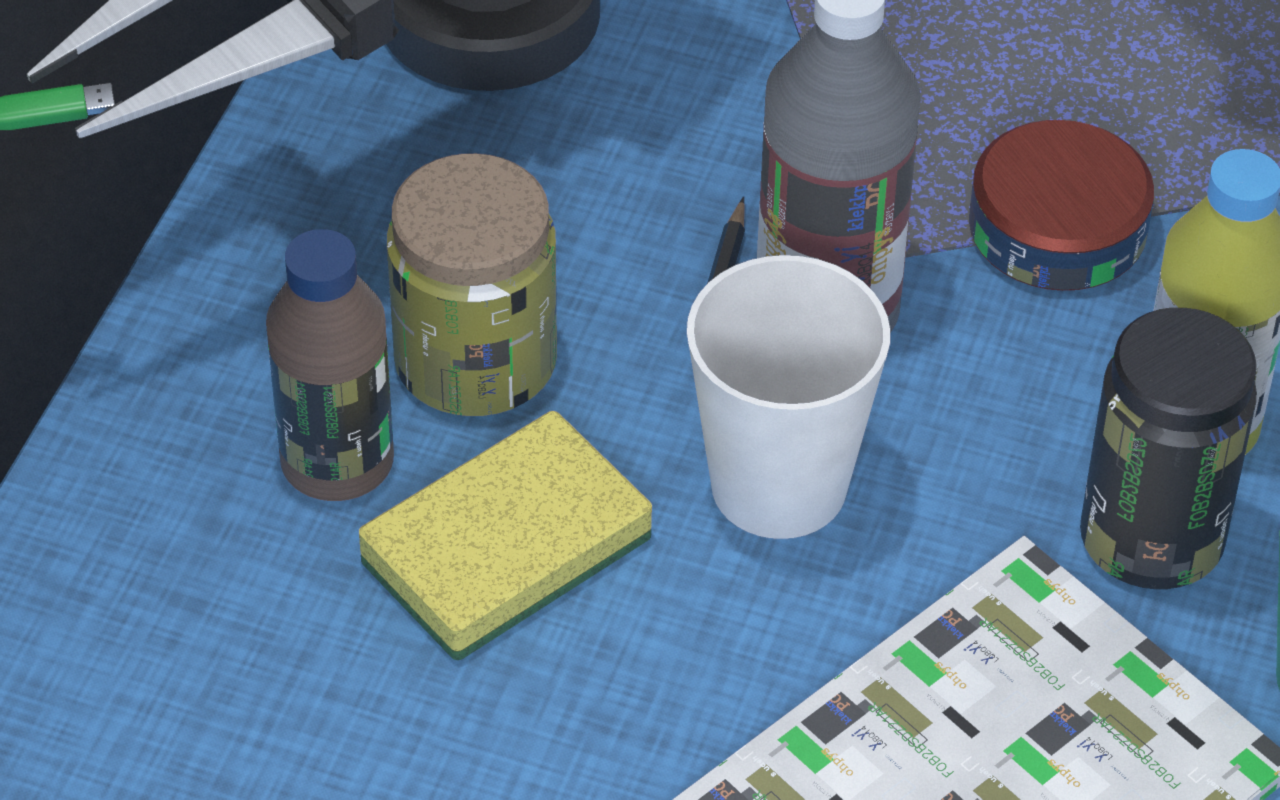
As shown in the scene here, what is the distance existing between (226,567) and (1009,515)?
1.146 ft

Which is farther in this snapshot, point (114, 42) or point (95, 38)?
point (114, 42)

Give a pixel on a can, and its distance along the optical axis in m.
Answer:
(1061, 205), 1.748 m

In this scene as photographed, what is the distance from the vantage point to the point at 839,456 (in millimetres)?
1625

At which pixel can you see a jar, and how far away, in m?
[1169,448], 1.570 m

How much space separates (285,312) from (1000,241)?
35.3 cm

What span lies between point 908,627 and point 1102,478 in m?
0.106

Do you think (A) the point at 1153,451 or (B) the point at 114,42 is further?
(B) the point at 114,42

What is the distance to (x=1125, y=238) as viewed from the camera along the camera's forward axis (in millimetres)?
1741

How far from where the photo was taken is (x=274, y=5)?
6.918 feet

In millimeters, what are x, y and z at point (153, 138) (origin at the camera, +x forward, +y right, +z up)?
(1983, -257, 138)

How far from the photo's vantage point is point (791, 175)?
1653 mm

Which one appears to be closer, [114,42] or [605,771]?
[605,771]

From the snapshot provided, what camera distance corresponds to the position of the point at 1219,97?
6.046 ft

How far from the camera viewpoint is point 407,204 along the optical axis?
1653mm

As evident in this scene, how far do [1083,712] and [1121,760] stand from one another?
0.028 meters

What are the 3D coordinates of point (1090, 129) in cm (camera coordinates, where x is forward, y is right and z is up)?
(178.0, 21.4, 12.8)

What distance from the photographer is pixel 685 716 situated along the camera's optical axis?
1.606 m

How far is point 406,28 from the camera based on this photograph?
1827 mm
